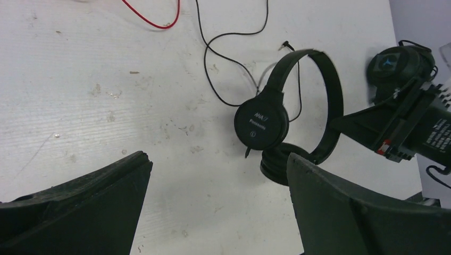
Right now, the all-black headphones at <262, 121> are 0.14 m from the gripper tips.
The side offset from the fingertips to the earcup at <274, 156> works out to 0.07 m right.
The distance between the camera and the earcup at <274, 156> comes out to 0.30 m.
